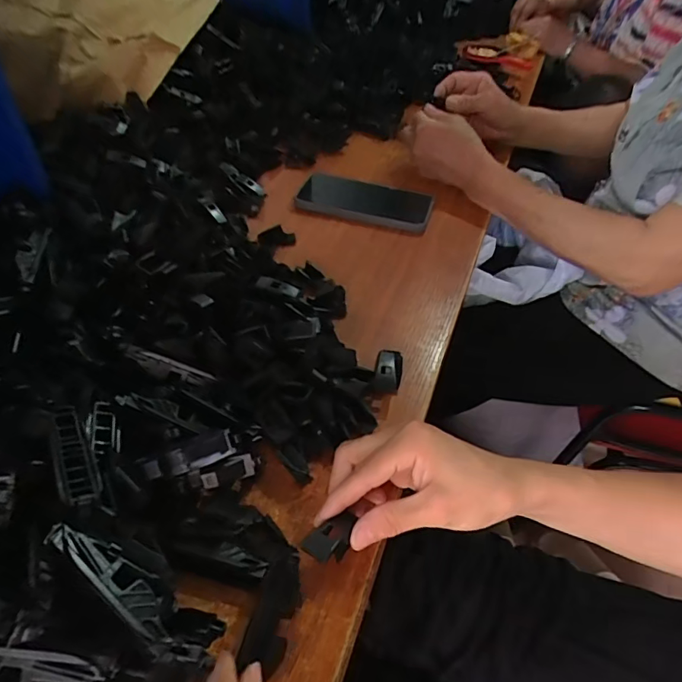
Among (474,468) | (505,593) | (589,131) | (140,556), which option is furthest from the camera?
(589,131)

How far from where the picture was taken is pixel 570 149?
2.514ft

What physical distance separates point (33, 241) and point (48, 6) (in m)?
0.404

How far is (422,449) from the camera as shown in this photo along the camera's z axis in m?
0.277

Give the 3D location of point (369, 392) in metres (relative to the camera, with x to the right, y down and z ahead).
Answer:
(0.023, 0.042, 0.382)

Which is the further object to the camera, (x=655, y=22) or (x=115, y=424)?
(x=655, y=22)

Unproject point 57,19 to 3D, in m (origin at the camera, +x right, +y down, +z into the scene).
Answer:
(-0.358, -0.406, 0.593)

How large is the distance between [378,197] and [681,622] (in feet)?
1.733

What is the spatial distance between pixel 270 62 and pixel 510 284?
0.523 m

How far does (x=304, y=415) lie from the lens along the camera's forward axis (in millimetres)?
339

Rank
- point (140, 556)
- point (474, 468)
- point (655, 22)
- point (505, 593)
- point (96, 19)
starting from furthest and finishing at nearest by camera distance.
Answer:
point (655, 22) → point (96, 19) → point (505, 593) → point (474, 468) → point (140, 556)

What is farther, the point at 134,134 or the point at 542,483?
the point at 134,134

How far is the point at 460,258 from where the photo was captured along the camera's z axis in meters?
0.529

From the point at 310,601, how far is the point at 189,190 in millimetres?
445

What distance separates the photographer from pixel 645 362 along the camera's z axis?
0.584 metres

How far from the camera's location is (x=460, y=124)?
59.0 cm

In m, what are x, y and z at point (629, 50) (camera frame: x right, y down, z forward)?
(0.740, -0.745, 1.205)

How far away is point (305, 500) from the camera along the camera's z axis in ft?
1.050

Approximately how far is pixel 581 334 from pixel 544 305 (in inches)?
2.48

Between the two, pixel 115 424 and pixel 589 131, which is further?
pixel 589 131

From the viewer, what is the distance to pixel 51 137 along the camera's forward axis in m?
0.495

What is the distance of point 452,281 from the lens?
495mm

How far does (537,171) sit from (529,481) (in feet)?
2.250
